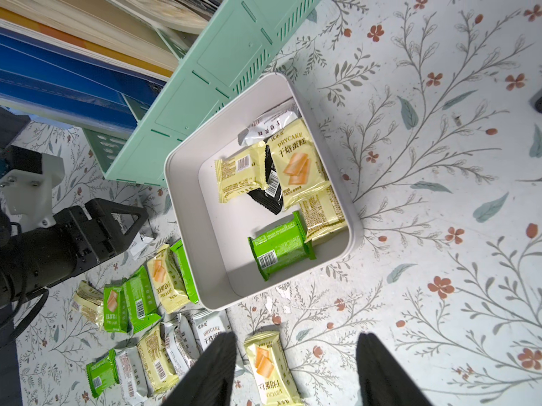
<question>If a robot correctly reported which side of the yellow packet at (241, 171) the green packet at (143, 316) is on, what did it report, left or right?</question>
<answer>Left</answer>
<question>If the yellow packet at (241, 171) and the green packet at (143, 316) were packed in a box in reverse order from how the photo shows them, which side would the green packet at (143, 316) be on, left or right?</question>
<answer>Right</answer>
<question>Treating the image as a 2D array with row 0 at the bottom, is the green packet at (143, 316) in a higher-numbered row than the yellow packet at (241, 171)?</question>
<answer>No</answer>
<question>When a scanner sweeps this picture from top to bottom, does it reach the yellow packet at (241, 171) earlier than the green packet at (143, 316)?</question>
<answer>Yes</answer>
